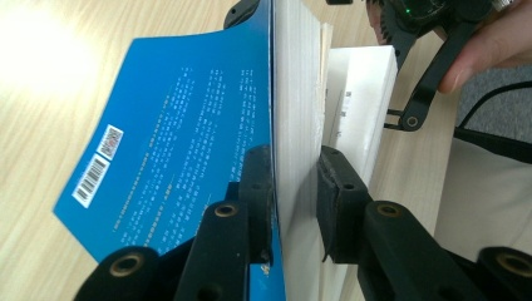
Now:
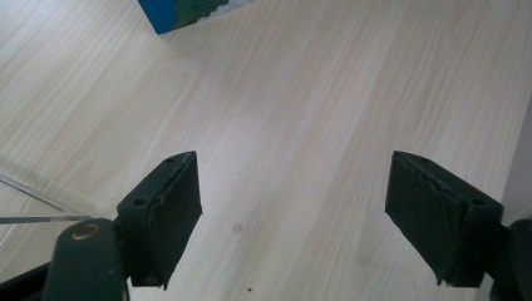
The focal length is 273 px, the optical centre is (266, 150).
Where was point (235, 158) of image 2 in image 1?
out of view
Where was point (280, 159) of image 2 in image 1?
out of view
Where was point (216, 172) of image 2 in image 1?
out of view
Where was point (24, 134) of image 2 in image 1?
out of view
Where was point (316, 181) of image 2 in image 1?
out of view
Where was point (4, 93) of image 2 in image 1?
[14, 273]
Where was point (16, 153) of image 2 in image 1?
out of view
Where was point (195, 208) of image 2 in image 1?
on the gripper
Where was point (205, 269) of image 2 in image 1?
out of view
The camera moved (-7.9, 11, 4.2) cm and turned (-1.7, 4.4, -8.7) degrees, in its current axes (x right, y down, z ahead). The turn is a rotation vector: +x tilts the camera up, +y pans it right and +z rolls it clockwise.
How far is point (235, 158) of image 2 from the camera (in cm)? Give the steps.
Same point in image 1: out of view, so can't triangulate
Depth by eye ≈ 18.5 cm
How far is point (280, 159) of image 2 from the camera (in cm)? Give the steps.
Same point in image 1: out of view, so can't triangulate
Depth by eye ≈ 18.6 cm
